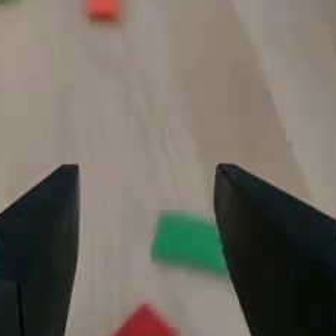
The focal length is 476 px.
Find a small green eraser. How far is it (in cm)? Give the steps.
Pixel: (188, 241)
Edge pixels: (187, 267), (199, 216)
Size in the image = sqrt((199 - 187)^2 + (267 - 216)^2) = 52 px
Real size: about 2.3 cm
Depth = focal length * real size / size in the image = 476 * 2.3 / 52 = 21.1 cm
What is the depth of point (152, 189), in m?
0.225
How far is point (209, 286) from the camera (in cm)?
20.0
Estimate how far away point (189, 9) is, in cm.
29.0
